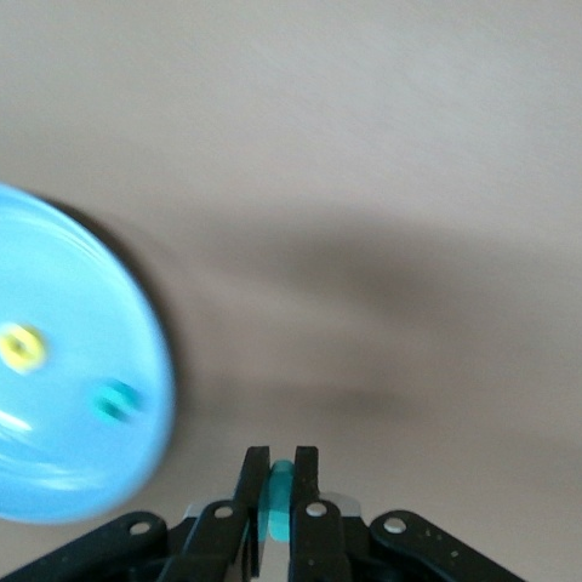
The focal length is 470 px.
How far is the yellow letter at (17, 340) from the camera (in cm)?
27.1
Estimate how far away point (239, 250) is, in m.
0.24
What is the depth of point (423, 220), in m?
0.23
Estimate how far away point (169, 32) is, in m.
0.22
